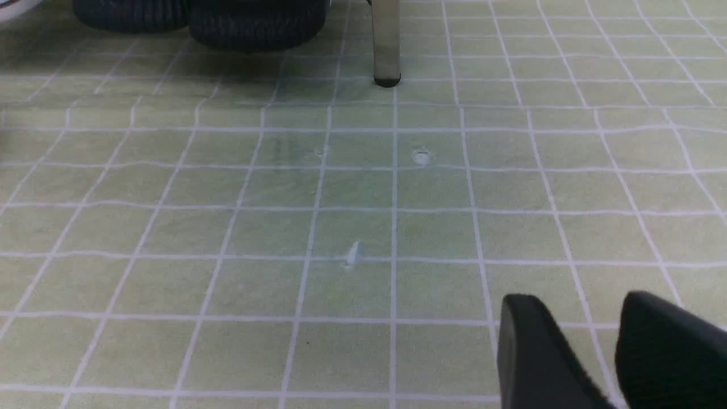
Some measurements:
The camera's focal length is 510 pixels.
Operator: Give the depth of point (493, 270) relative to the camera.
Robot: 28 cm
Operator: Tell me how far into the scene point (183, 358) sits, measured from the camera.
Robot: 25 cm
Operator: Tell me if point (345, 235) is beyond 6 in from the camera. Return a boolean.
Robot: True
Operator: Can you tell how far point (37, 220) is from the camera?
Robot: 32 cm
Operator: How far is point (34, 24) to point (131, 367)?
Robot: 45 cm
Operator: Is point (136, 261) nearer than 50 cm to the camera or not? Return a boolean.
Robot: True
